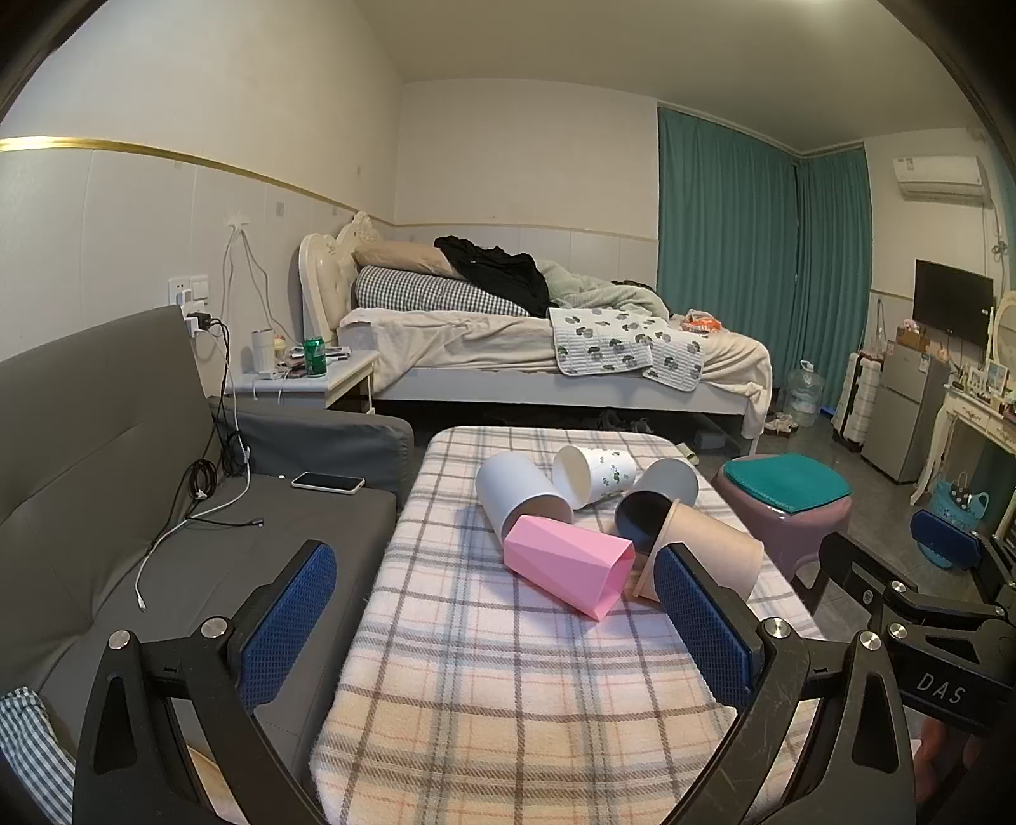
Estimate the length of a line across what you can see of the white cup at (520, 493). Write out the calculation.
Physical span ≈ 6.7 cm
Edge pixels: (484, 510), (550, 481)
Apparent span = √((550 − 484)² + (510 − 481)²) = 72 px
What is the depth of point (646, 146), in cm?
237.3
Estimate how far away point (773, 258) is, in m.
2.647
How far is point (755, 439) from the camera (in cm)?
163.3
